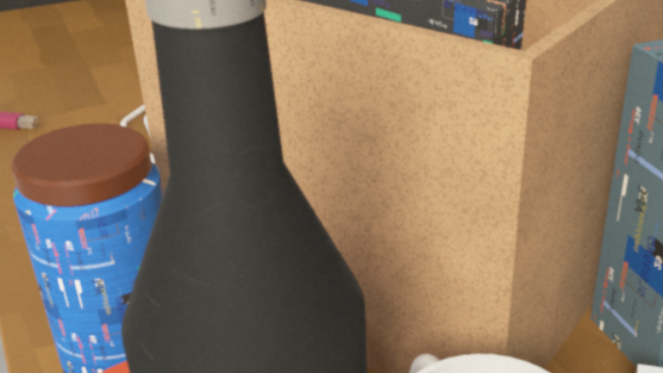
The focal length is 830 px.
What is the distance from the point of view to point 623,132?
0.460 meters

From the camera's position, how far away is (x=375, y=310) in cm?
47.9

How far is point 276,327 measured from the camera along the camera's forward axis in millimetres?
232

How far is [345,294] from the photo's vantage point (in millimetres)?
251

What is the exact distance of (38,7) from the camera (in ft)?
3.706

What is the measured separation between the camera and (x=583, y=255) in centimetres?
49.6

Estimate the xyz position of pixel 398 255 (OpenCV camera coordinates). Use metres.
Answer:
(0.036, 0.038, 0.448)

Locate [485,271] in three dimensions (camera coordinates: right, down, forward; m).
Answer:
(0.078, 0.043, 0.413)

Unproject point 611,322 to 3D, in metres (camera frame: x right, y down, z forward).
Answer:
(0.177, 0.086, 0.509)

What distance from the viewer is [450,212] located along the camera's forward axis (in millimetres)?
411

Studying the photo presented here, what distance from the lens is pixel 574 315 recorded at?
1.698 feet

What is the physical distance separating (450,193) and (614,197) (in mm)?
132

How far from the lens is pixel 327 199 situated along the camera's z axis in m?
0.464
